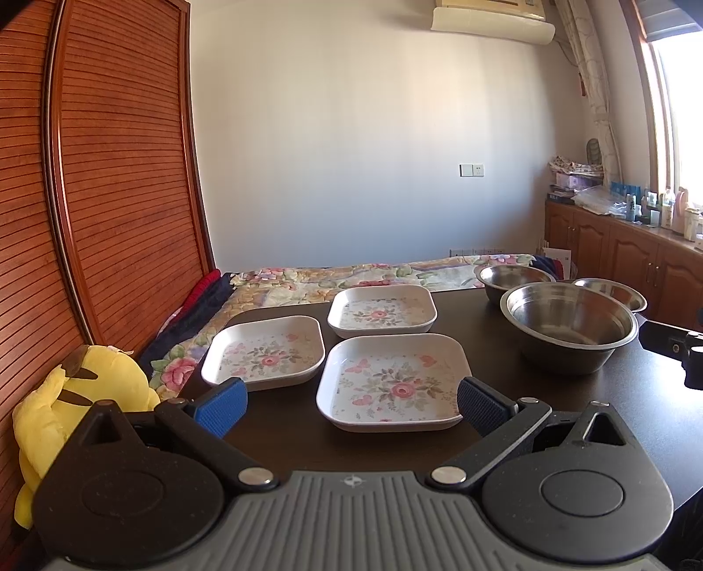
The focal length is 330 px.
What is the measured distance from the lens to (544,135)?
1.77 meters

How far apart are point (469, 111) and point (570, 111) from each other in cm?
81.5

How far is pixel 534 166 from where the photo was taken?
6.133 feet

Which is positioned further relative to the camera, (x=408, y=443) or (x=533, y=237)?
(x=533, y=237)

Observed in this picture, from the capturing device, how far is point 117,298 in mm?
735

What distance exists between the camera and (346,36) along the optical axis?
159.3cm

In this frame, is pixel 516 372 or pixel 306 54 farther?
pixel 306 54

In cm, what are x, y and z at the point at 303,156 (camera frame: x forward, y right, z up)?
(194.2, -32.8, 97.0)

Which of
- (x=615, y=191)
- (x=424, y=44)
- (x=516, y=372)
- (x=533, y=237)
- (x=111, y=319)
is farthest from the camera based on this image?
(x=533, y=237)

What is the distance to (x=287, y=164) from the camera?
77.41 inches

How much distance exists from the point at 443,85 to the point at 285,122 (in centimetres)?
105.4

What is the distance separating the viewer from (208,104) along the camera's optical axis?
178.4 cm

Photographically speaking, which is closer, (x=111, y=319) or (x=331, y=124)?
(x=111, y=319)

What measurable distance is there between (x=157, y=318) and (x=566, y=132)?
8.634 ft

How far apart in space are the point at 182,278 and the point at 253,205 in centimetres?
114.9

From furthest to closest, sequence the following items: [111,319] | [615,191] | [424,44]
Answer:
[424,44], [615,191], [111,319]

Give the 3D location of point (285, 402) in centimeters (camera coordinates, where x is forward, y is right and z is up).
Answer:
(32.0, -7.0, -9.8)

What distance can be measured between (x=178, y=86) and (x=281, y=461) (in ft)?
4.47

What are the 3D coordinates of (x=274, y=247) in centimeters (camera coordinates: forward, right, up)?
(219.5, -55.0, 40.5)

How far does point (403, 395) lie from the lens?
0.31 m

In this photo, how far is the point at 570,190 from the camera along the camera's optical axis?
1661 millimetres

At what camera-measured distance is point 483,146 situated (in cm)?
185.8

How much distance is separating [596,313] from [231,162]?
2.22m
